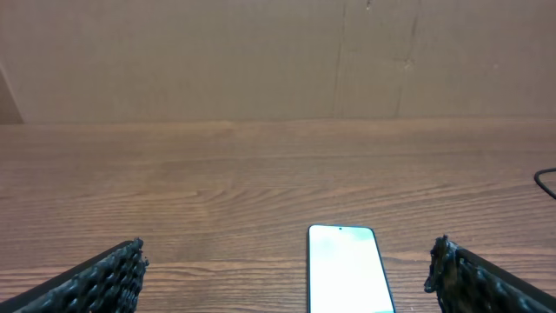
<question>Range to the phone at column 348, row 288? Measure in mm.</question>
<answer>264</answer>
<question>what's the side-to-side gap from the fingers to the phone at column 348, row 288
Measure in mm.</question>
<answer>right: 66</answer>
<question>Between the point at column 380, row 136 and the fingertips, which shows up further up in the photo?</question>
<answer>the point at column 380, row 136</answer>
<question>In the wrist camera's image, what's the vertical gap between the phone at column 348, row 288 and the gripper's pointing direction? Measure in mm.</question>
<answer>down: 155</answer>
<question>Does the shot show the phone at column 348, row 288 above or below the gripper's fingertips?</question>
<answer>below</answer>
